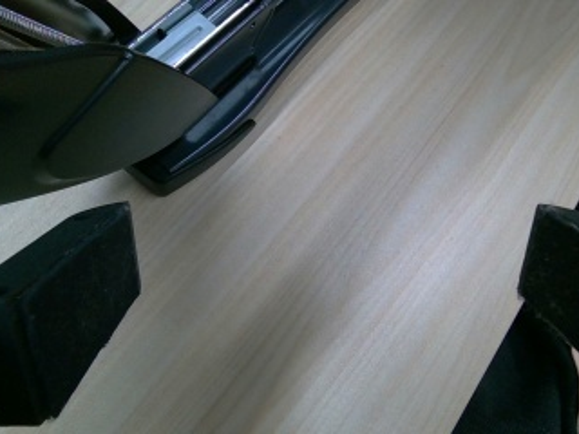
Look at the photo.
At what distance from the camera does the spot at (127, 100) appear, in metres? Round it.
Approximately 0.09 m.
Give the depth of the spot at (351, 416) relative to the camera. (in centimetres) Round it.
Approximately 15 cm.
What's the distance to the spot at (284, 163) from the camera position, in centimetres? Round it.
Approximately 17 cm.
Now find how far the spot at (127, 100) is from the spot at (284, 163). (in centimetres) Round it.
Approximately 9 cm.
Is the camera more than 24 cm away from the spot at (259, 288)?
No.
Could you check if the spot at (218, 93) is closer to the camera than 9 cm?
No.
